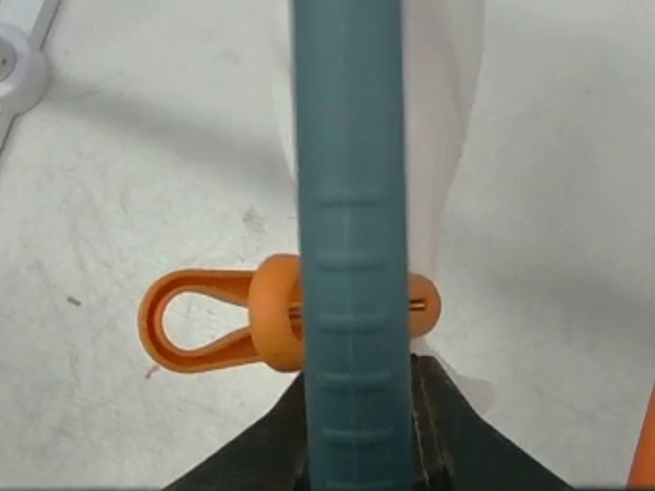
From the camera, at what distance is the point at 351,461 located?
0.083 m

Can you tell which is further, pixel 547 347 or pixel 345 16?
pixel 547 347

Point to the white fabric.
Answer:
(456, 19)

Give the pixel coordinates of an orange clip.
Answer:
(219, 324)

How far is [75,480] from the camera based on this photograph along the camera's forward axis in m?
0.480

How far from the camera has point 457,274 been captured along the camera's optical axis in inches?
19.00

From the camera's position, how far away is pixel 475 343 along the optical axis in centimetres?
47.2

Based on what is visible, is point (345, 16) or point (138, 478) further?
point (138, 478)

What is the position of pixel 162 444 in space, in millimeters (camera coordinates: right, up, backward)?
(-104, -126, -479)

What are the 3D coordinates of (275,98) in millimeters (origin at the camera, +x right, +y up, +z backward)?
(-35, 101, -521)

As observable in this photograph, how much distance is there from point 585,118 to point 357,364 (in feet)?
1.505

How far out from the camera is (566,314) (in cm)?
47.0

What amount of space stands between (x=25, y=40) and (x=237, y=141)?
0.521 ft

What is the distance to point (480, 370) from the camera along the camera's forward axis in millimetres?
468

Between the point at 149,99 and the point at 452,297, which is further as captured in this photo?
the point at 149,99

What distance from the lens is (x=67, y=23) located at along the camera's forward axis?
0.550m

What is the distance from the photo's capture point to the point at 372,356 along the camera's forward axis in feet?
0.267

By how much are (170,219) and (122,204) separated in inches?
1.38

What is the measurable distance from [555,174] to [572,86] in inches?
2.51
